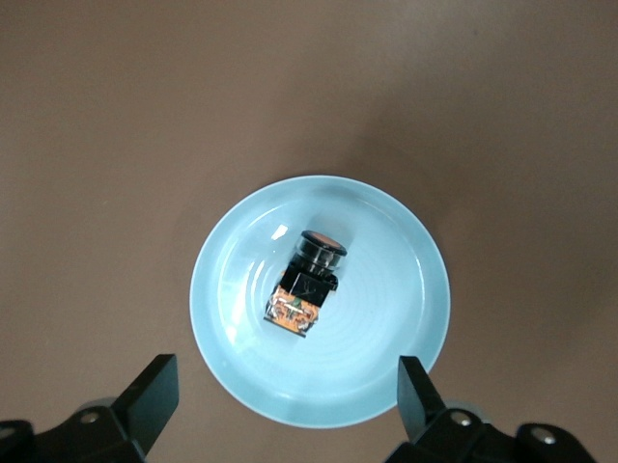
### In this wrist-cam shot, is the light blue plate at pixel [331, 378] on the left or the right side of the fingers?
Right

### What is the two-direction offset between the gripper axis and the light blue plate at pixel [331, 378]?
1.0 in to the right, 2.2 in down

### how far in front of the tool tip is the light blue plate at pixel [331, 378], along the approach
About 4.5 in

